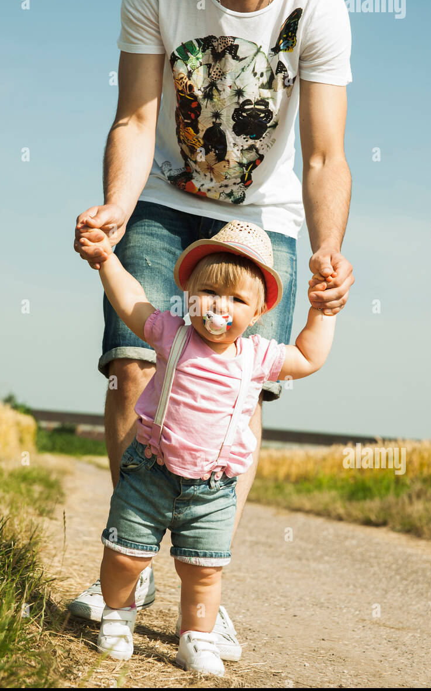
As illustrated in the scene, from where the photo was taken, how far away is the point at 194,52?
263cm

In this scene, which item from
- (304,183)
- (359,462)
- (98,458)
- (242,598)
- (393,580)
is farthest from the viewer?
(98,458)

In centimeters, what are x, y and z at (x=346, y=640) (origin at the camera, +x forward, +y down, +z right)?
(293, 120, 53)

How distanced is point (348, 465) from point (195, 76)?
6.73m

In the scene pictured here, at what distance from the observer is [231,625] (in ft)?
8.38

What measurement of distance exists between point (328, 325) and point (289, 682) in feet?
3.65

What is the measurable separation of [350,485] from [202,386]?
654 centimetres

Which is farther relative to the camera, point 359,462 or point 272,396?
point 359,462

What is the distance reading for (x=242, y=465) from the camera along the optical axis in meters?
2.16

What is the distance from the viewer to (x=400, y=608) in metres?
3.76

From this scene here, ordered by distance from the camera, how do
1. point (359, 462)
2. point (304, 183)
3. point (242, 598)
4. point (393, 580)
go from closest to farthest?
point (304, 183) → point (242, 598) → point (393, 580) → point (359, 462)

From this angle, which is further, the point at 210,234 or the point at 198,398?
the point at 210,234

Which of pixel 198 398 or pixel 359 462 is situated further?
pixel 359 462

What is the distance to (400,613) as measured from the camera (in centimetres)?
363

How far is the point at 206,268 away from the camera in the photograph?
2125 mm

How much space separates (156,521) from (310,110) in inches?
62.5

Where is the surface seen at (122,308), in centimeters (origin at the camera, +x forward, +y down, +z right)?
(220, -12, -29)

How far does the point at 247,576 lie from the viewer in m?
4.12

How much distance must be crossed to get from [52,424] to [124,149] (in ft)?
70.8

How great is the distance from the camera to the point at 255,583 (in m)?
3.93

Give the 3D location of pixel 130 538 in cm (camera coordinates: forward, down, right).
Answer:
(212, 57, -25)

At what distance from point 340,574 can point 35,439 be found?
13499 mm
